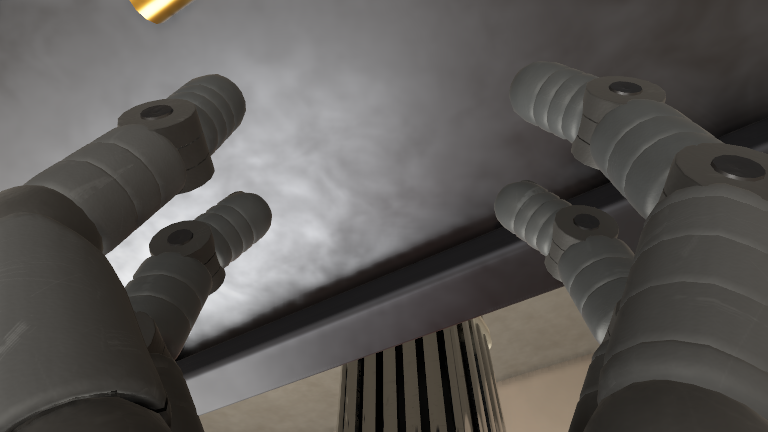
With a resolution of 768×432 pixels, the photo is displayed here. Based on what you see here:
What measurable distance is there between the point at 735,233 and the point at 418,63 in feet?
0.96

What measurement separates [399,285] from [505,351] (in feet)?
5.22

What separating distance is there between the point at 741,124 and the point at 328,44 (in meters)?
0.32

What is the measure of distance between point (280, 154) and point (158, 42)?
0.11 meters

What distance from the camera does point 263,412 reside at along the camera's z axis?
2165mm

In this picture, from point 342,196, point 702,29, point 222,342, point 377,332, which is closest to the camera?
point 702,29

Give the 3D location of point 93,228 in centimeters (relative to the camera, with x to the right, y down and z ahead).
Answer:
(-5.0, 0.2, 8.0)

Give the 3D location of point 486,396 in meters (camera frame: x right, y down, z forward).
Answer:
(0.158, 0.278, 0.719)

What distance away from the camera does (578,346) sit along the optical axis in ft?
6.11

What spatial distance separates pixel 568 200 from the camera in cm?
40.2

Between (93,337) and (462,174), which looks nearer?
(93,337)

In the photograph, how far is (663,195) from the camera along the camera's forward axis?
0.08 m

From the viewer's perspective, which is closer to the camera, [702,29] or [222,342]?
[702,29]

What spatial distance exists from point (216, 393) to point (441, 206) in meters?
0.35

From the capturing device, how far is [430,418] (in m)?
0.65

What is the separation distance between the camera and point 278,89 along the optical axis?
341mm

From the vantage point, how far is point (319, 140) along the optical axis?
0.37 m

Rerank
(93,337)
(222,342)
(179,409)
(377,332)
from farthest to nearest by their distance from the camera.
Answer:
1. (222,342)
2. (377,332)
3. (179,409)
4. (93,337)

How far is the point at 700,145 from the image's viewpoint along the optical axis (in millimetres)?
80

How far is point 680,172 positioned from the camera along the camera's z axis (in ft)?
0.24

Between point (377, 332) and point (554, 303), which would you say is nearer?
point (377, 332)

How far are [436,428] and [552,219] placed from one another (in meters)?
0.59

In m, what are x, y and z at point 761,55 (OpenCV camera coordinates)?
(0.266, -0.113, 0.329)
